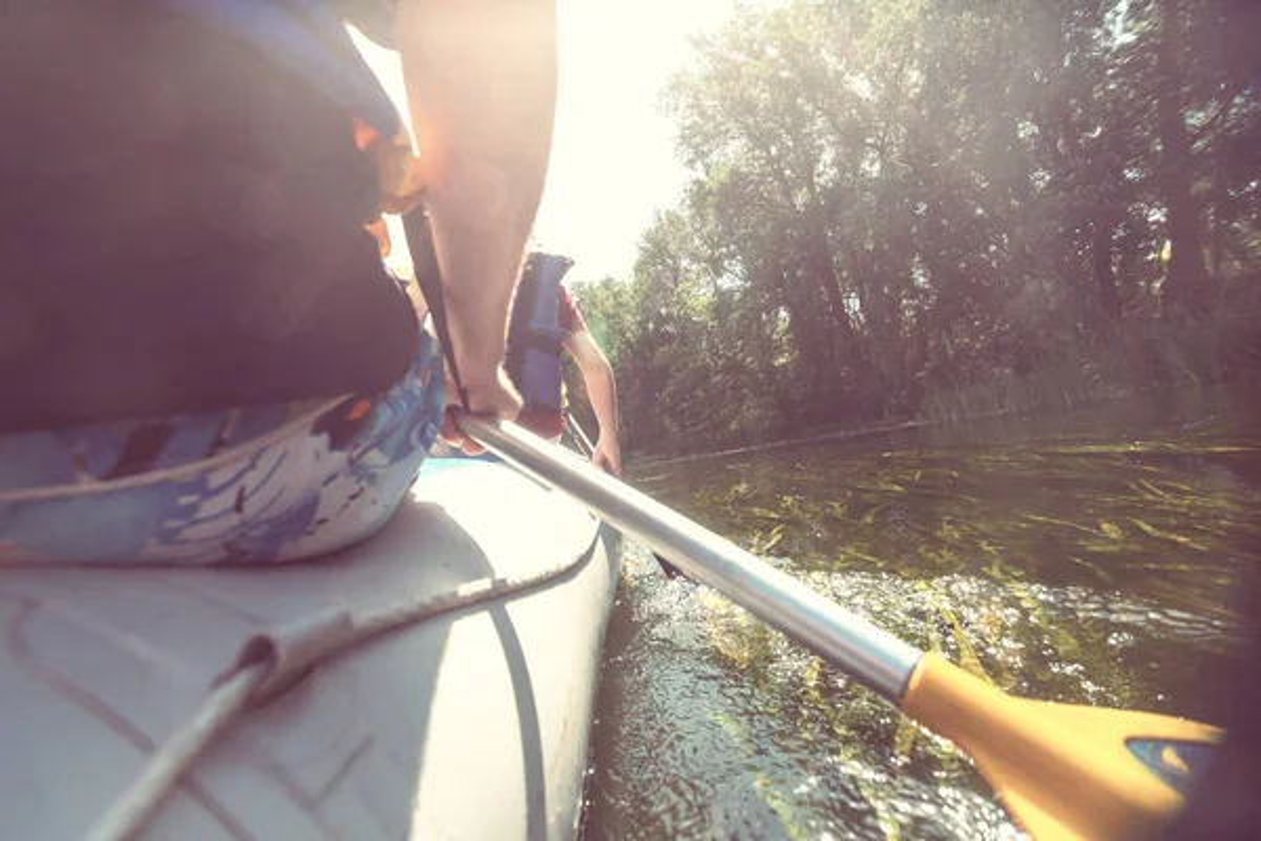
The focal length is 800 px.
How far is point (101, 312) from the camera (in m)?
0.48
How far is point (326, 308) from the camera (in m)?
0.55
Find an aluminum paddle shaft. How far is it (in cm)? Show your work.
Location: (711, 562)
Edge pixels: (463, 415), (908, 680)
Apparent size = √((908 − 463)² + (680 − 415)²) = 518 px
Actual size ≈ 42.0 cm
Depth = focal length × actual size ÷ apparent size = 800 × 42.0 ÷ 518 = 64.9 cm
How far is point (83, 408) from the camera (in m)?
0.48
